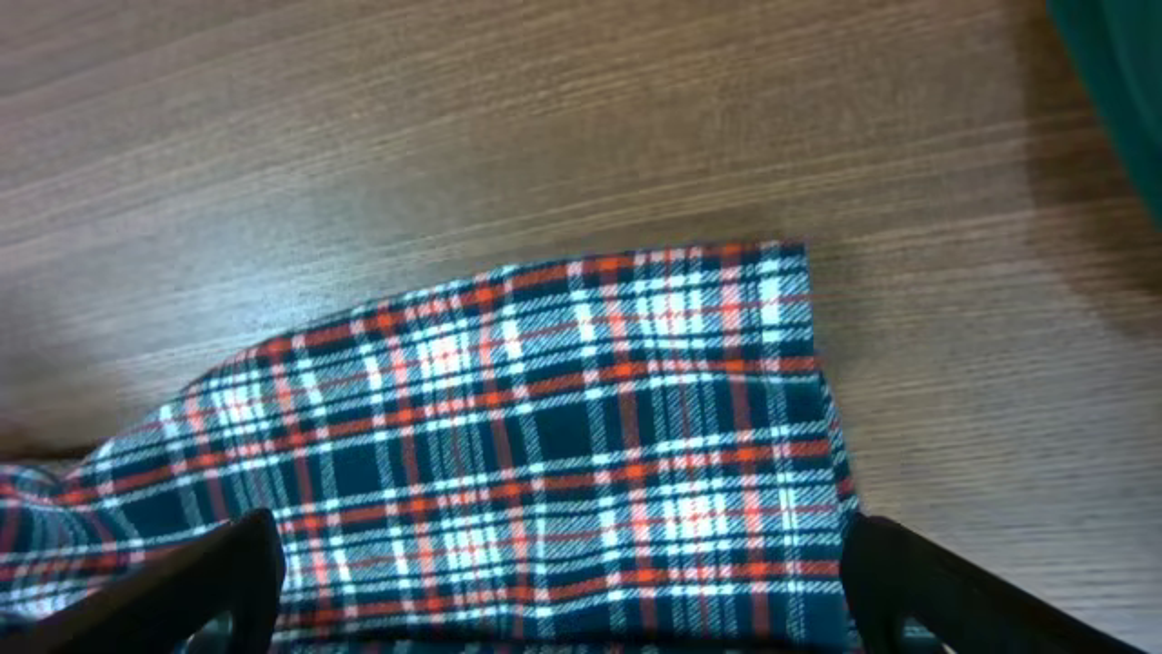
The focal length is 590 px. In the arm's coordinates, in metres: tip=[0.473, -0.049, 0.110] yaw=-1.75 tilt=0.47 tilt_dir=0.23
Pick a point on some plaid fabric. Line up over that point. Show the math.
Plaid fabric: pixel (534, 445)
Going straight down, the gripper lands at: (642, 422)
Gap right in the image ~ -0.041 m
Gap up in the image ~ -0.010 m
Image right, in the arm's axes = (cos(yaw), sin(yaw)) = (cos(-1.75), sin(-1.75)) = (-0.178, -0.984)
Image up, in the arm's axes = (-sin(yaw), cos(yaw)) = (0.984, -0.178)
Move = gap right * image right + gap up * image up = -0.041 * (-0.178, -0.984) + (-0.010) * (0.984, -0.178) = (-0.003, 0.042) m
Goal = tip + move = (0.473, -0.049) + (-0.003, 0.042) = (0.470, -0.007) m
Length of the move = sqrt((-0.003)**2 + 0.042**2) = 0.042 m
Lined up before moving (within 0.02 m)? 0.042 >= 0.02, so no
